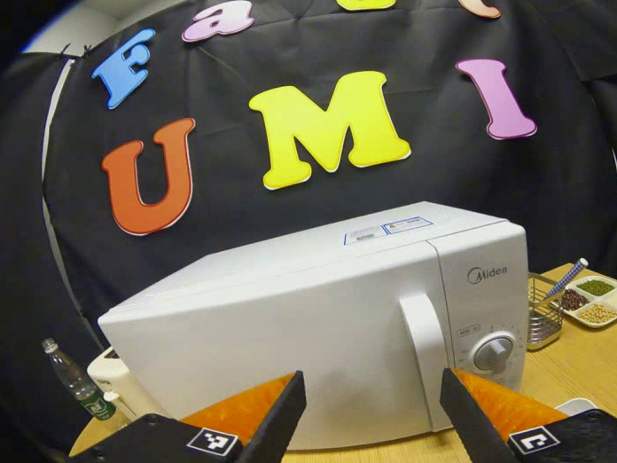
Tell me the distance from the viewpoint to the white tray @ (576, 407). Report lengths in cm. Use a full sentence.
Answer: From the look of it, the white tray @ (576, 407) is 12.3 centimetres from the camera.
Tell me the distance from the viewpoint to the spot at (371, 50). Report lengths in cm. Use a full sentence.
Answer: From the look of it, the spot at (371, 50) is 59.6 centimetres from the camera.
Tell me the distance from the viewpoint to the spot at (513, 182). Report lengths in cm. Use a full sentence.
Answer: From the look of it, the spot at (513, 182) is 55.2 centimetres from the camera.
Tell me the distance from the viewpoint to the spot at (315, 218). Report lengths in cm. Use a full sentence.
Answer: From the look of it, the spot at (315, 218) is 62.7 centimetres from the camera.
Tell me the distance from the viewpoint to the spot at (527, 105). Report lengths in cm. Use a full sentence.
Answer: From the look of it, the spot at (527, 105) is 52.3 centimetres from the camera.
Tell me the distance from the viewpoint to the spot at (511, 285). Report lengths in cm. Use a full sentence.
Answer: From the look of it, the spot at (511, 285) is 16.0 centimetres from the camera.
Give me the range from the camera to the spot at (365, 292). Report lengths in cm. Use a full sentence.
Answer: From where the picture was taken, the spot at (365, 292) is about 17.2 centimetres away.
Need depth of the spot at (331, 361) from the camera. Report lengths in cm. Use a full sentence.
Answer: The distance between the lens and the spot at (331, 361) is 18.5 centimetres.
